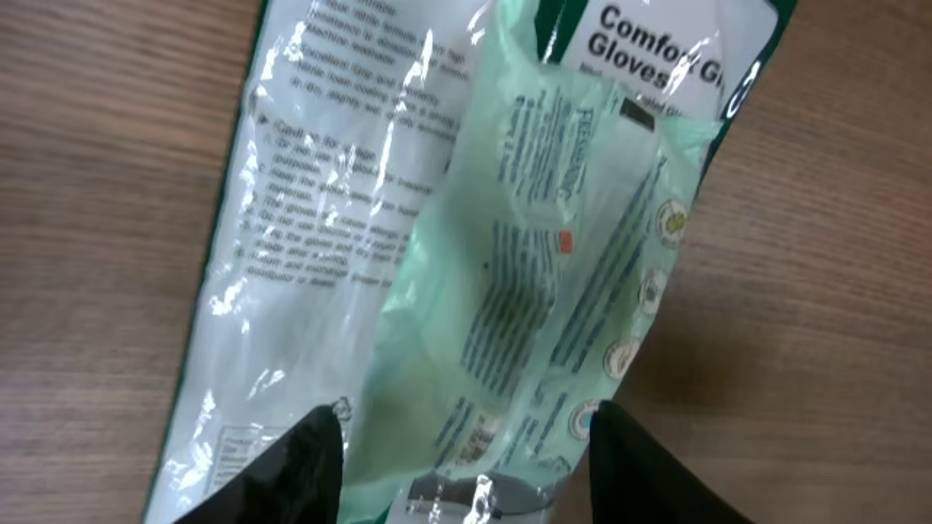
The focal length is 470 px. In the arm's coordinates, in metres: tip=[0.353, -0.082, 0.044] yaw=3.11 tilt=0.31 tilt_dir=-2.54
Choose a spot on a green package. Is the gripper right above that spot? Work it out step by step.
Green package: pixel (519, 310)
Going straight down, the gripper lands at: (446, 390)
Offset right in the image ≈ 0.016 m
Offset up in the image ≈ 0.020 m
Image right, in the arm's axes = (cos(yaw), sin(yaw)) = (cos(3.11), sin(3.11)) = (-1.000, 0.032)
Image up, in the arm's axes = (-sin(yaw), cos(yaw)) = (-0.032, -1.000)
Move = offset right * image right + offset up * image up = 0.016 * (-1.000, 0.032) + 0.020 * (-0.032, -1.000) = (-0.017, -0.019) m
Target = tip + move = (0.353, -0.082) + (-0.017, -0.019) = (0.336, -0.101) m
Distance to move = sqrt((-0.017)^2 + (-0.019)^2) = 0.025 m
Lined up (within 0.02 m)? 0.025 >= 0.02, so no
